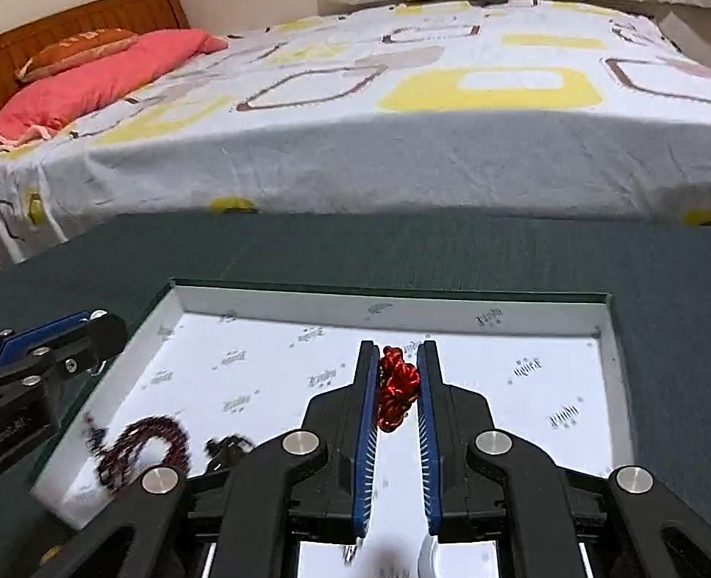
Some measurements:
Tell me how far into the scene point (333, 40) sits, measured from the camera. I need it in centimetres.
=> approx. 105.2cm
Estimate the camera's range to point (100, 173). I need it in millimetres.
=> approx. 658mm
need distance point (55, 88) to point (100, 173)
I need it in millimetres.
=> approx. 681mm
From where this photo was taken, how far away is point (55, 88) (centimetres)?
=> approx. 100.9cm
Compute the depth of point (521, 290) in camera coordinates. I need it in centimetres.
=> approx. 34.0cm
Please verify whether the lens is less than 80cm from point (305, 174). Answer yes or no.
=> yes
